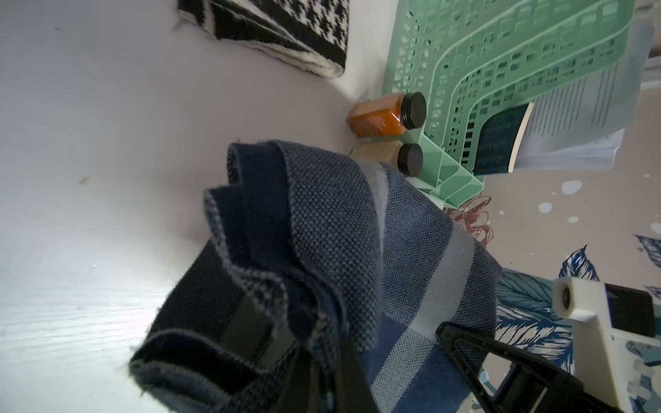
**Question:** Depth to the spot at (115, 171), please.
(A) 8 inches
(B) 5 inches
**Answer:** (A) 8 inches

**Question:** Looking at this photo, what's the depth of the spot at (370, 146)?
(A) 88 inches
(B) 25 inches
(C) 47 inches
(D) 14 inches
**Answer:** (D) 14 inches

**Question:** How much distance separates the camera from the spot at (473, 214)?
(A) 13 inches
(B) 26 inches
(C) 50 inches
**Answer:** (B) 26 inches

